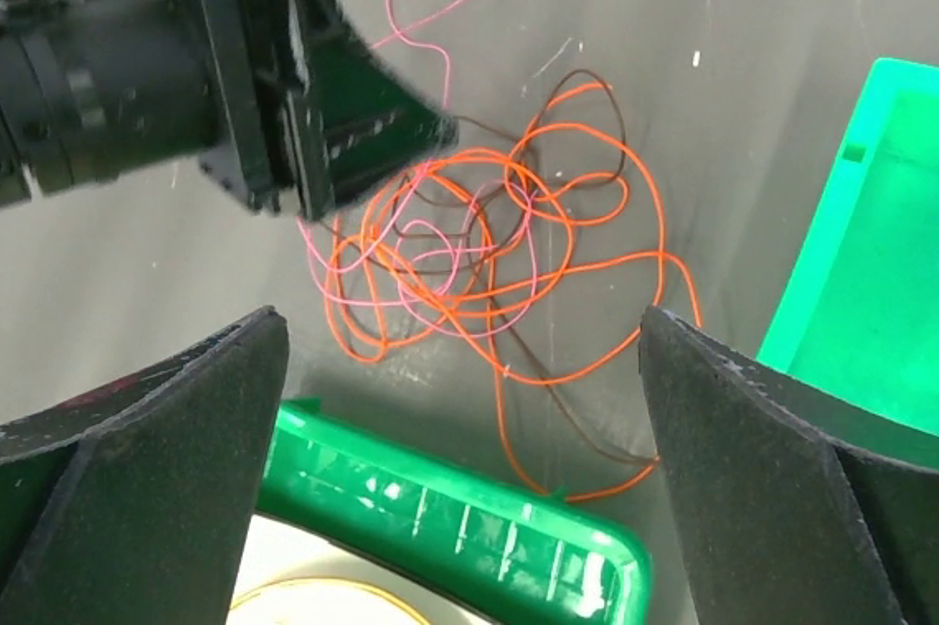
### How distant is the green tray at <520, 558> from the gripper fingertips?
214 mm

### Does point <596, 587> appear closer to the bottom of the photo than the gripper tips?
yes

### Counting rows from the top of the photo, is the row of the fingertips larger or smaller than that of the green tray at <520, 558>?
smaller

